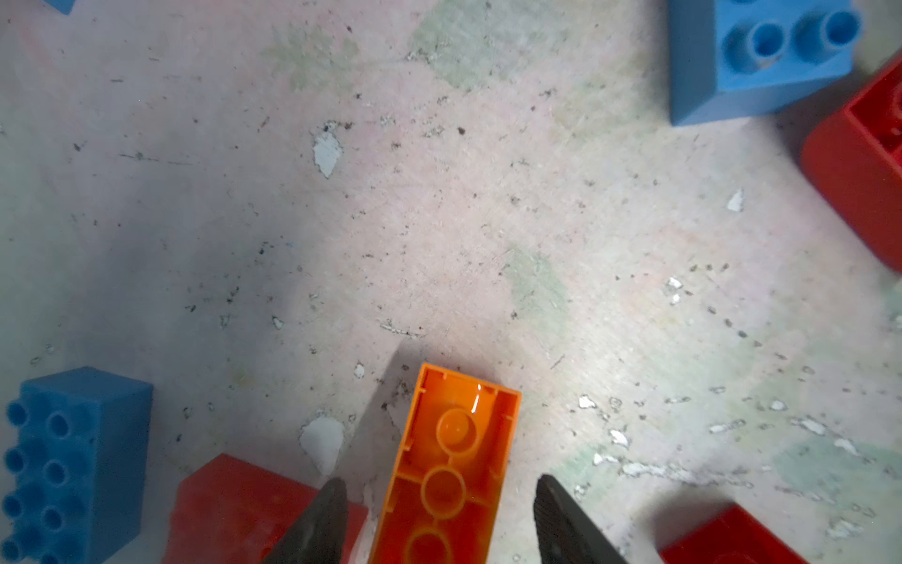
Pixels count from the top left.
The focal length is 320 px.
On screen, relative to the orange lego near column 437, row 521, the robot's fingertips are higher.
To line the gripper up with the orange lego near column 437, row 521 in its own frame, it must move 5 mm down.
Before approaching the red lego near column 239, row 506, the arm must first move 67 mm to the left and 16 mm down.
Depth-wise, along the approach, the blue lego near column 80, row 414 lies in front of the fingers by 17 mm.
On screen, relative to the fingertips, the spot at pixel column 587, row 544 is lower.
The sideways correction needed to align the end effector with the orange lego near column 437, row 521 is 1 mm to the left.
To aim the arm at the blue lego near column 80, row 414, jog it 123 mm to the left and 9 mm up.
